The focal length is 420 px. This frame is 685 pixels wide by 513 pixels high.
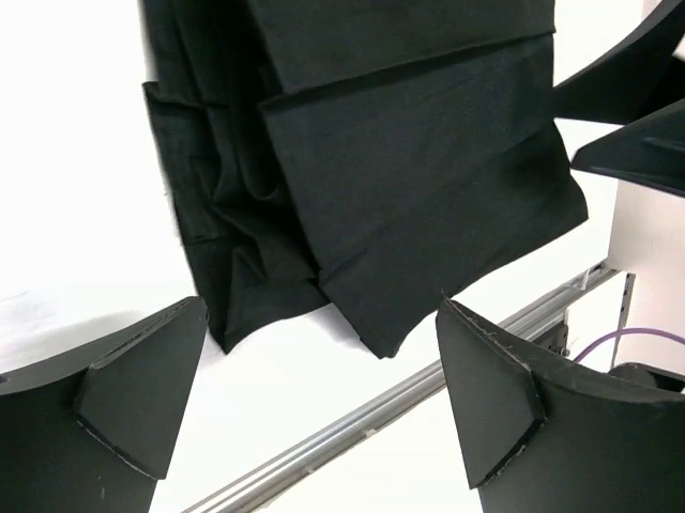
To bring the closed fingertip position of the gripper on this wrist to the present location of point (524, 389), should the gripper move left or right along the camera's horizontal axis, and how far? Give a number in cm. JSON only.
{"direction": "right", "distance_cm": 4.2}

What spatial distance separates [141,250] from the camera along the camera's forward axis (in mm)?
203

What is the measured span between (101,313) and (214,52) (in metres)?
0.13

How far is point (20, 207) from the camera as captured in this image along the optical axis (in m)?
0.17

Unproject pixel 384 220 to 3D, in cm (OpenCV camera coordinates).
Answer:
(2.7, -2.2, 22.9)

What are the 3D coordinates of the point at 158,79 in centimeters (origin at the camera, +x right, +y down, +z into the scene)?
(-7.7, -8.0, 18.4)

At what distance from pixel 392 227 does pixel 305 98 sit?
9.5 centimetres

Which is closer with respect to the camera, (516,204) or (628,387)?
(628,387)

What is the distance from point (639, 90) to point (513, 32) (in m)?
0.14

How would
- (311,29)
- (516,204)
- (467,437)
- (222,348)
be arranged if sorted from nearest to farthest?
1. (467,437)
2. (311,29)
3. (222,348)
4. (516,204)

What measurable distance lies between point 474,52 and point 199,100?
14.2 cm

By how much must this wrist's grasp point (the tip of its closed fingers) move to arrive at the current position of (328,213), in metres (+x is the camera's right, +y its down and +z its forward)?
(0.002, -0.040, 0.055)

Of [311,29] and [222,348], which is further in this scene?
[222,348]

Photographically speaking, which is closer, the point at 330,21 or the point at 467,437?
the point at 467,437

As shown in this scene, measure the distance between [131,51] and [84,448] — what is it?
0.550 ft

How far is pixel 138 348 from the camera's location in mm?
101

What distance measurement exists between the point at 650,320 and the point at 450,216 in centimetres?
58.3

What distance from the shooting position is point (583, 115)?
1.000 feet

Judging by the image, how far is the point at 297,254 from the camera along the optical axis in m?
0.22

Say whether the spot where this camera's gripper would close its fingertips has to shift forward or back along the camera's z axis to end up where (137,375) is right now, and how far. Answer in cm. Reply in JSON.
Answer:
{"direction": "back", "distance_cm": 4.9}

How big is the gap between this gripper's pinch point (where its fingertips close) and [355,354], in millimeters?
174

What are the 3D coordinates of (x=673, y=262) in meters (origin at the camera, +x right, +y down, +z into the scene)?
(0.495, 0.003, 0.606)

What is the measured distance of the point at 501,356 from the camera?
0.299 feet

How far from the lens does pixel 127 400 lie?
9.6cm

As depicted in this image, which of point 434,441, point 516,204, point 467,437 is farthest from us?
point 434,441

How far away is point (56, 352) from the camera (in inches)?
7.44

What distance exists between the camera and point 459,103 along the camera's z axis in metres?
0.23
